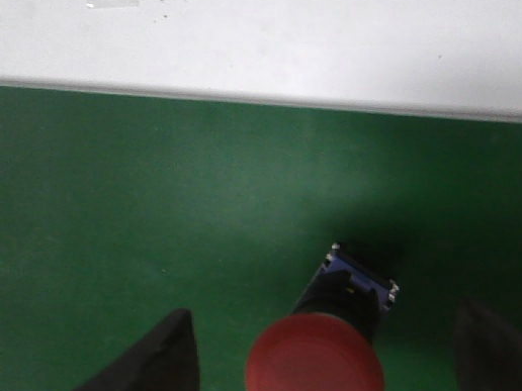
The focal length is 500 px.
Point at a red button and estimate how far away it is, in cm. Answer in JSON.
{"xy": [314, 375], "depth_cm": 12.5}
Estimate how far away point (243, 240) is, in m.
0.210
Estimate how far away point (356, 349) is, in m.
0.125
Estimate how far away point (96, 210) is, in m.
0.222
